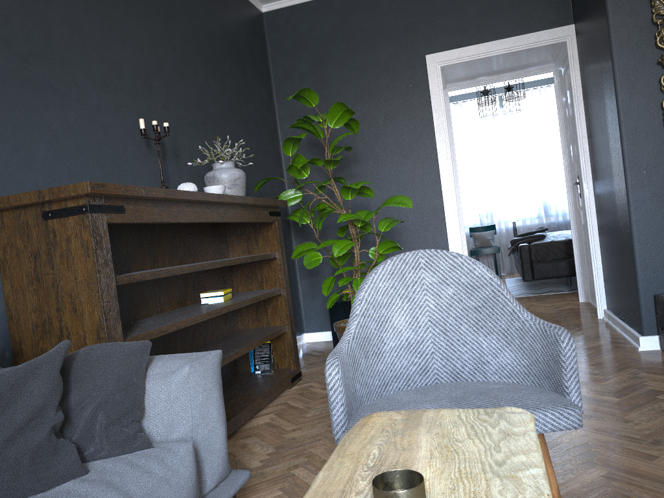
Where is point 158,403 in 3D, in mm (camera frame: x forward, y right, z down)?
(1560, -471, 393)

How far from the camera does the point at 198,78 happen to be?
3748mm

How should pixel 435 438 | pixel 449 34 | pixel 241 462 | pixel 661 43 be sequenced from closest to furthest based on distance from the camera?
pixel 435 438 < pixel 241 462 < pixel 661 43 < pixel 449 34

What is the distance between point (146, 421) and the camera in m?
1.56

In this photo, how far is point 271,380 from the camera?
345cm

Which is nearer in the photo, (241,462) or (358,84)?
(241,462)

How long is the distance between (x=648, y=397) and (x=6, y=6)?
3150mm

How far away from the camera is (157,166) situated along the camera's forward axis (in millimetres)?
3164

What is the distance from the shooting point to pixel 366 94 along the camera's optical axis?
4.88 metres

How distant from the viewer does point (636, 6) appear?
130 inches

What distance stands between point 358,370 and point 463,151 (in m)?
8.02

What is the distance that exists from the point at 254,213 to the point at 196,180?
1.73 feet

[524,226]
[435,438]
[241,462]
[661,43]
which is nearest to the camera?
[435,438]

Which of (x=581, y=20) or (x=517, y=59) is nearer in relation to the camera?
(x=581, y=20)

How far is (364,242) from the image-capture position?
16.3ft

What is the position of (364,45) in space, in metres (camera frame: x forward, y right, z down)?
(4.86, 0.28, -1.80)

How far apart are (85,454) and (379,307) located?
34.1 inches

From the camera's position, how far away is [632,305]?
3577 mm

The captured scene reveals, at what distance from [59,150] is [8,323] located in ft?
2.58

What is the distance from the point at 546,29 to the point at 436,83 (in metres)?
0.92

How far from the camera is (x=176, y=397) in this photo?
5.15ft

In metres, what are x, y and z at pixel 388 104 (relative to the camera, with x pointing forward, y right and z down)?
(4.84, 0.47, -1.30)

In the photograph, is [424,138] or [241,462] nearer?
[241,462]
